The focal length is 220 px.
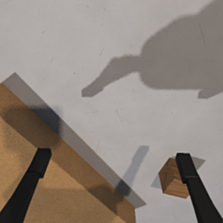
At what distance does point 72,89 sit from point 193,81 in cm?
11.2

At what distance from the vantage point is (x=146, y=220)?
32.7cm

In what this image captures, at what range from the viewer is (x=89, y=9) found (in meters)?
0.164

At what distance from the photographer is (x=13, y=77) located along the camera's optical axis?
19.6 cm

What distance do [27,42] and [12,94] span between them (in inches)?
2.07

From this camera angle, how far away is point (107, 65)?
0.189m

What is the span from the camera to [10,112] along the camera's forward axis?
0.188 m

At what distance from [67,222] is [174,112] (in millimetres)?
186

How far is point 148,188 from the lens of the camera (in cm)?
28.4

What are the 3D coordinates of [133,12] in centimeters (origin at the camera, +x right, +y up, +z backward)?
(1.6, 7.6, -16.5)

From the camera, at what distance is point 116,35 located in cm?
17.5

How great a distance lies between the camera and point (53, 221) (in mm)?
265

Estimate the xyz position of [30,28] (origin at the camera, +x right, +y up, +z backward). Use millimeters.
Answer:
(-64, 66, -172)
